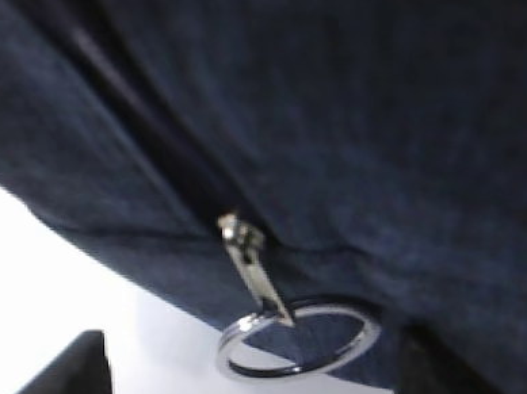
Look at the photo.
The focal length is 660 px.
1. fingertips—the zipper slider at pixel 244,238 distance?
3.4 cm
